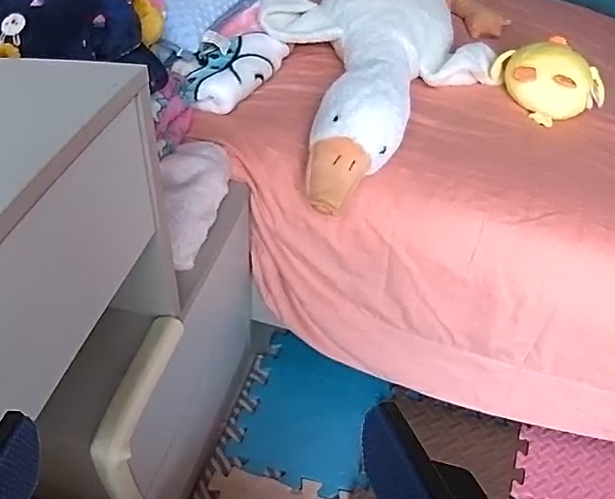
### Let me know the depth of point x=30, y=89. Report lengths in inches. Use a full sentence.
Relative to the camera, point x=30, y=89 sits at a depth of 16.2 inches.

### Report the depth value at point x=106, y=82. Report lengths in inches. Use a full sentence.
The distance from the camera to point x=106, y=82 is 16.6 inches.

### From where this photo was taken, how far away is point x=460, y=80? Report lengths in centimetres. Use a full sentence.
Point x=460, y=80 lies at roughly 104.3 centimetres from the camera.

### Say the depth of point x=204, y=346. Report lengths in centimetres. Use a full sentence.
The estimated depth of point x=204, y=346 from the camera is 77.8 centimetres.

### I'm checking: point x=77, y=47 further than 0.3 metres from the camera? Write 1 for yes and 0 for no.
1

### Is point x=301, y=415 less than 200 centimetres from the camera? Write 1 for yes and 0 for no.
1

